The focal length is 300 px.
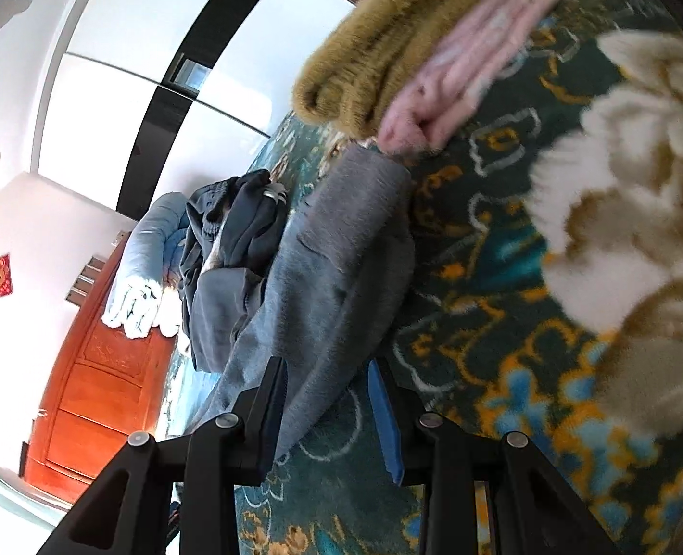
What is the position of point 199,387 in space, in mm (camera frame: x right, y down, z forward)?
(-316, 246, 573)

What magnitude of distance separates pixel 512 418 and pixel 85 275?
212.5 centimetres

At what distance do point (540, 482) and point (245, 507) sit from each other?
0.898 feet

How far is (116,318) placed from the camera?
112.9 centimetres

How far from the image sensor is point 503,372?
0.324 ft

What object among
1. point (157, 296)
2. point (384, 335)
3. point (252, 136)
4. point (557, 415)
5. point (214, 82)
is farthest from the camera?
point (252, 136)

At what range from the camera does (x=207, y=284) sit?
1.439 feet

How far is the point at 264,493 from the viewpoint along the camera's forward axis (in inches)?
7.64

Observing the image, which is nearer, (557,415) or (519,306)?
(557,415)

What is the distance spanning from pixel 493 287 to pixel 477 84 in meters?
0.149

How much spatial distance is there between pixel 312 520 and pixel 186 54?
2.091 metres

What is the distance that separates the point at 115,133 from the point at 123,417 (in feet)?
5.973

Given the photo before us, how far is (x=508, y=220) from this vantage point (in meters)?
0.120

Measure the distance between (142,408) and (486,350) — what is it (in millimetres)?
1473

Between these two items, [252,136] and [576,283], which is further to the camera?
[252,136]

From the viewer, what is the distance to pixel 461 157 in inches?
6.45

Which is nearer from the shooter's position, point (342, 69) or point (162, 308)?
point (342, 69)

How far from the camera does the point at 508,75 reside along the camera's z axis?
143mm

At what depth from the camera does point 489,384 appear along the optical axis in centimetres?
10.2

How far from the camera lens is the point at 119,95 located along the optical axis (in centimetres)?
125.0

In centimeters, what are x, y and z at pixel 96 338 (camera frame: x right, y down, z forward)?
(-124.0, 29.9, 108.7)

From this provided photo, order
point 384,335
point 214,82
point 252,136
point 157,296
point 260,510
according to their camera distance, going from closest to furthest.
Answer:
point 384,335
point 260,510
point 157,296
point 214,82
point 252,136

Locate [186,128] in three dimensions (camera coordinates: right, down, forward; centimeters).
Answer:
(-99.1, -99.1, 155.4)
